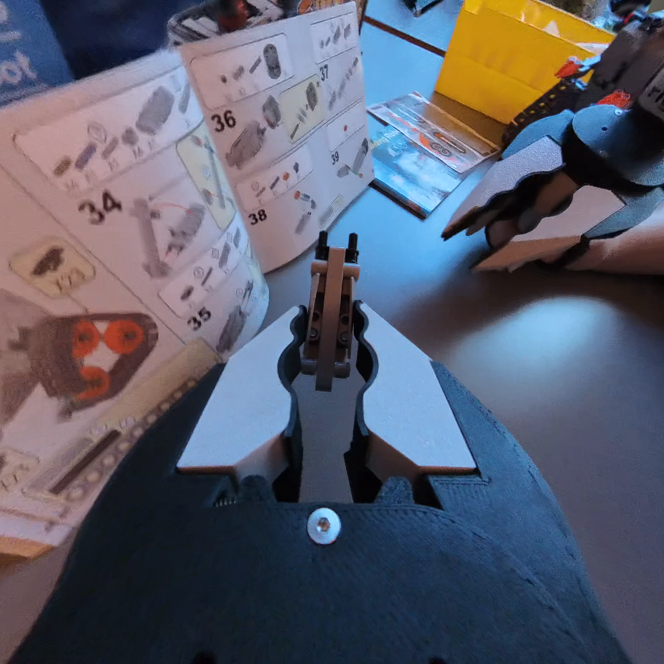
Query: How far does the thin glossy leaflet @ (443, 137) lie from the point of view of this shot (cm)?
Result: approx. 38.2 centimeters
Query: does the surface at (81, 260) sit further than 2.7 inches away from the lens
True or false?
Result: true
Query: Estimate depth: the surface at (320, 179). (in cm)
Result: approx. 22.0 centimeters
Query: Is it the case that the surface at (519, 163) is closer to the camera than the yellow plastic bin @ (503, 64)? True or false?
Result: true
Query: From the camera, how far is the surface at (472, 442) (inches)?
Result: approx. 2.7 inches
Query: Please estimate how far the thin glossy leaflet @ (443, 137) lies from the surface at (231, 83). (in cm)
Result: approx. 34.8 centimeters
